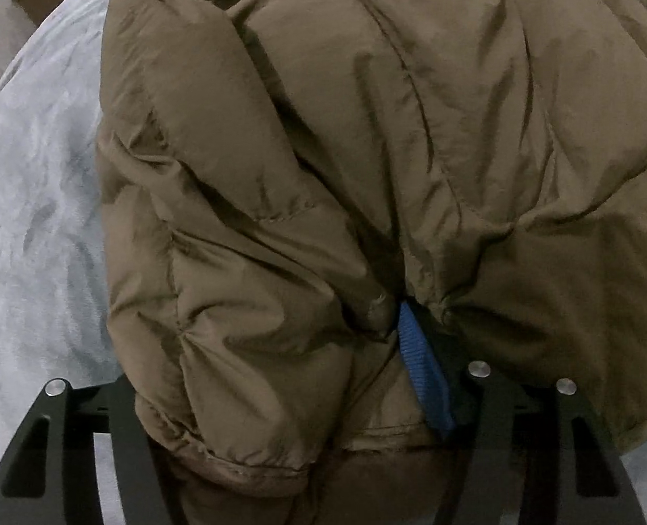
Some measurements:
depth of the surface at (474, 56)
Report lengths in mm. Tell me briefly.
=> 95 mm from the camera.
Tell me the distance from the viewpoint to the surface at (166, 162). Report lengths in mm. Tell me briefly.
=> Around 74 mm.
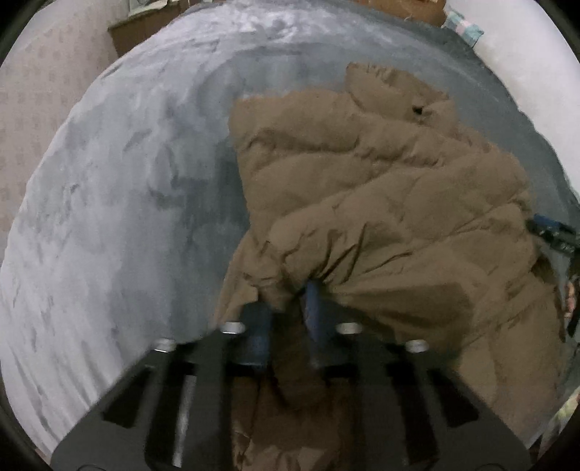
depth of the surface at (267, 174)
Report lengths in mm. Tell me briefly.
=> 155 mm from the camera.
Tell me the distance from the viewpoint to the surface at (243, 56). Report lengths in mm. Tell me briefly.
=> Around 321 mm.
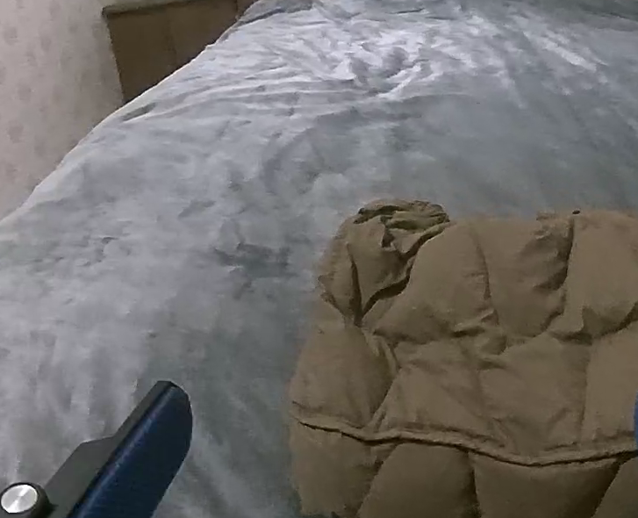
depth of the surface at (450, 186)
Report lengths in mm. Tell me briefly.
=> 587 mm from the camera.
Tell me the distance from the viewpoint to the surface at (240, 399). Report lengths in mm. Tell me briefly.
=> Around 358 mm.
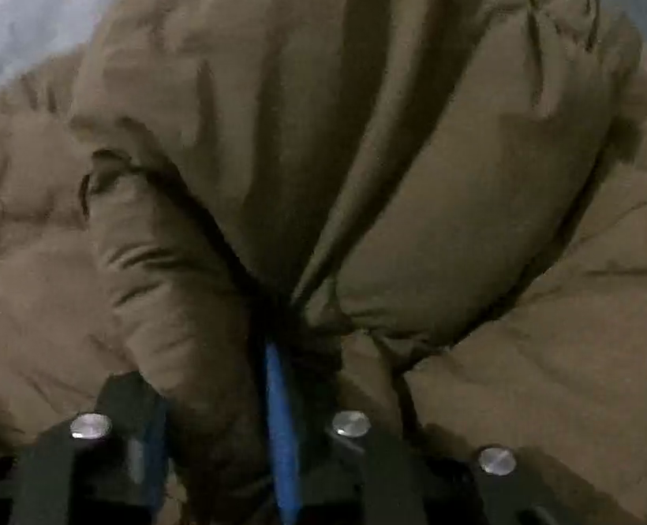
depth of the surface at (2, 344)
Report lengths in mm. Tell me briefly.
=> 181 mm from the camera.
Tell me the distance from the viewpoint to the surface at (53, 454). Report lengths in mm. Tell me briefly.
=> Around 68 mm.
